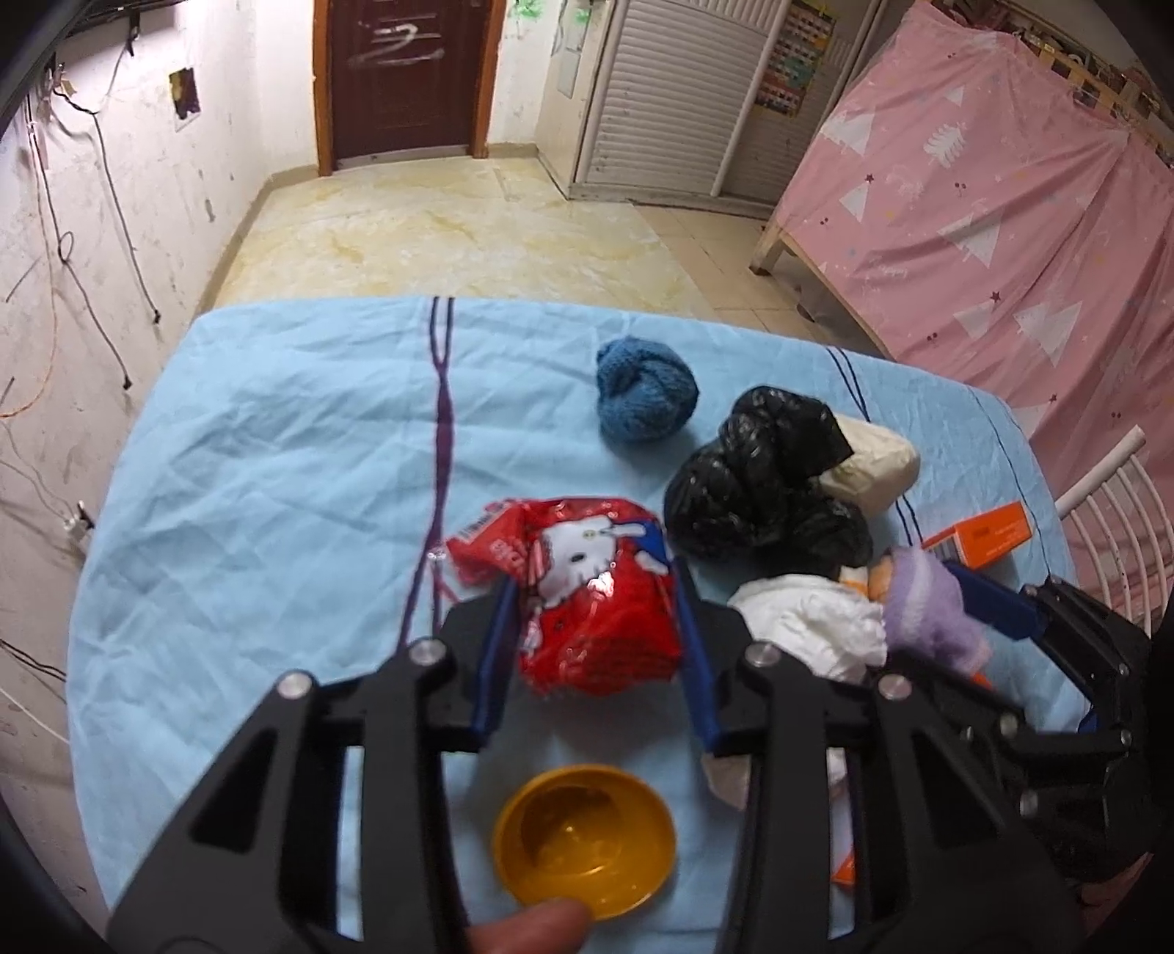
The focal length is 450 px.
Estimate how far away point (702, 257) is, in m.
1.715
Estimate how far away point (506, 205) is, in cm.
166.2
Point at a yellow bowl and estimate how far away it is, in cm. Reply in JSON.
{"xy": [582, 843], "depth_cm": 8.8}
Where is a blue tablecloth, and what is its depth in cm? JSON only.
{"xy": [279, 470], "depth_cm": 12.4}
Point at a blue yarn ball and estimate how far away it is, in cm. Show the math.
Pixel: (646, 388)
Edges: (647, 340), (647, 444)
Size in the image = 444 - 340 = 104 px
Physical size ≈ 3.5 cm
Distance from the camera = focal length * physical size / size in the image = 450 * 3.5 / 104 = 15.1 cm
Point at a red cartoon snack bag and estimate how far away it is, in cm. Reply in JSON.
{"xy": [587, 595], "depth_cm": 10.2}
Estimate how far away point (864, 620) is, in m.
0.102
